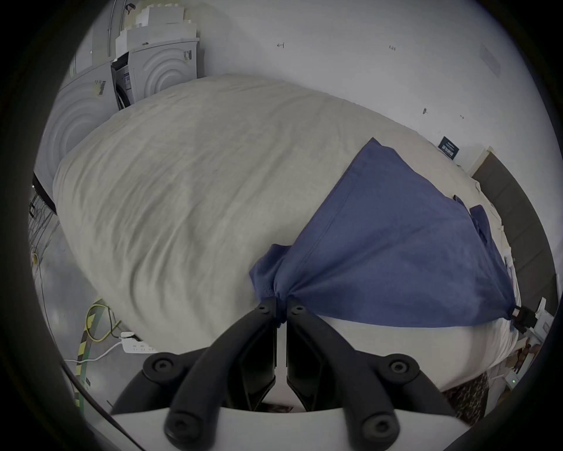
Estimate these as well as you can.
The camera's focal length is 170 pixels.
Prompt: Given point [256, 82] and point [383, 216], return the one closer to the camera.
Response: point [383, 216]

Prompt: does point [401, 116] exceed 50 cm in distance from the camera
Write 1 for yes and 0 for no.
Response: 1

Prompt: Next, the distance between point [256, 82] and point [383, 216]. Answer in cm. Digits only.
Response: 90.3

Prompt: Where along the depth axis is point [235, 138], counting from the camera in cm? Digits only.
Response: 26.3

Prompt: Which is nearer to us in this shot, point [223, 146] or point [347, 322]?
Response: point [347, 322]

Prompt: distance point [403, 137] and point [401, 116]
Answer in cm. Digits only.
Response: 46.8

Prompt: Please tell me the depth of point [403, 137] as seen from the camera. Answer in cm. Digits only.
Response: 49.4

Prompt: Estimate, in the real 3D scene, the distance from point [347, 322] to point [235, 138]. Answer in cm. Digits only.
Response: 31.7

